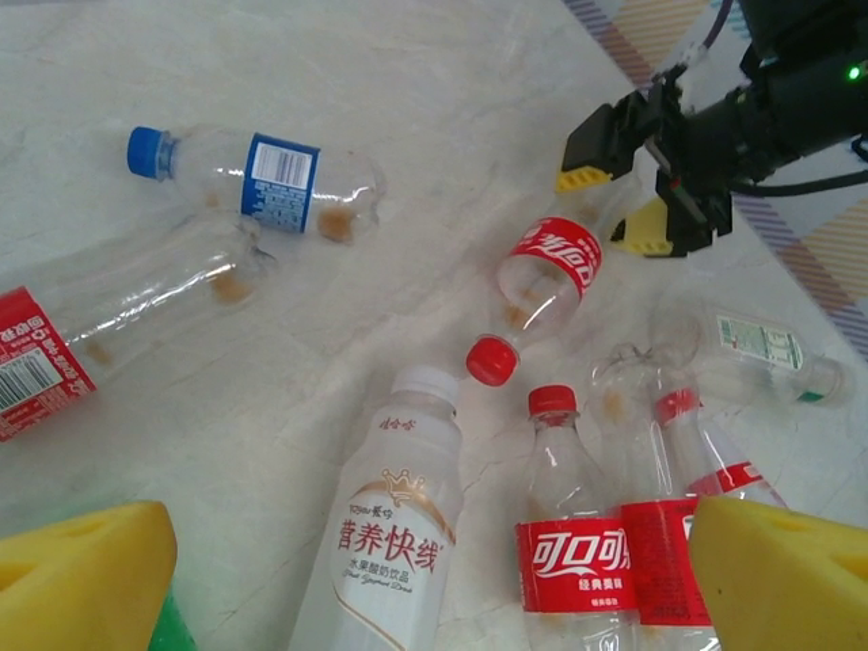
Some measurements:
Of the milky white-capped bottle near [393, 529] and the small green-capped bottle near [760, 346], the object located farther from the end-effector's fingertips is the small green-capped bottle.
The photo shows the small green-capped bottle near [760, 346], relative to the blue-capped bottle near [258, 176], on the right.
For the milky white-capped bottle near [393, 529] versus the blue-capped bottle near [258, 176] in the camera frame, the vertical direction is down.
